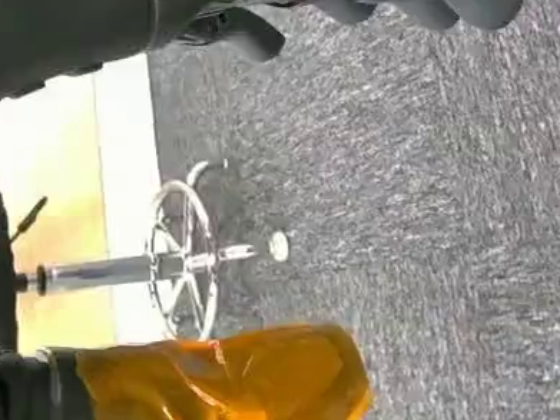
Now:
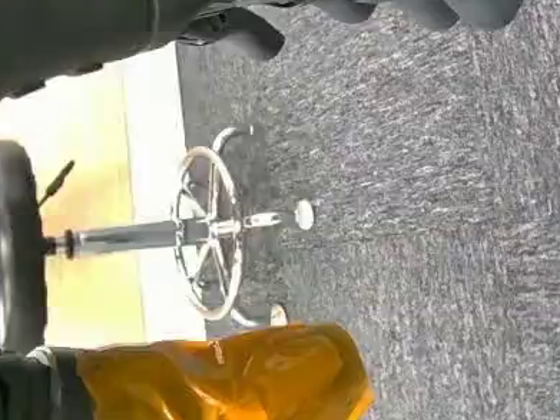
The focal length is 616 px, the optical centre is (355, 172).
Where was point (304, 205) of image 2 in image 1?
[279, 237]
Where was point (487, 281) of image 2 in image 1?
[460, 306]
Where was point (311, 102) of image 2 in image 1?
[284, 135]
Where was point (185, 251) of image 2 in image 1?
[160, 286]
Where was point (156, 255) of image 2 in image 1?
[131, 291]
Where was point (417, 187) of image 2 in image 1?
[389, 215]
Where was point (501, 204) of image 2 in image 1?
[471, 229]
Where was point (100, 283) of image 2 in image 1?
[72, 322]
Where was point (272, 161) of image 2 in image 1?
[247, 194]
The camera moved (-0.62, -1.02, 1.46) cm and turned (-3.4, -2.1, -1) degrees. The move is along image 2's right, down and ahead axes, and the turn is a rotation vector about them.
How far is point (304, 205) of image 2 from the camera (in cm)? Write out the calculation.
Match in image 1: (279, 237)
Lens distortion: small
Corrected for the turn = (279, 237) rotated by (3.4, 2.1, 1) degrees = (301, 199)
Parallax in y = 199 − 205 = -6 px, too small to triangulate
Estimated depth ≈ 107.6 cm
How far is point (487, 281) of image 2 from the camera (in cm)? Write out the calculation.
Match in image 1: (460, 306)
Lens distortion: small
Corrected for the turn = (460, 306) rotated by (3.4, 2.1, 1) degrees = (480, 271)
Parallax in y = 271 − 281 = -10 px
Pixels from centre = 271 − 172 = 99 px
Depth = (focal length × move down − pixels from centre × move ahead) / parallax = (616 × (-1.02) − 99 × 1.46) / (-10) = (-628.32 − 144.54) / (-10) = -772.86 / (-10) = 77.3 cm
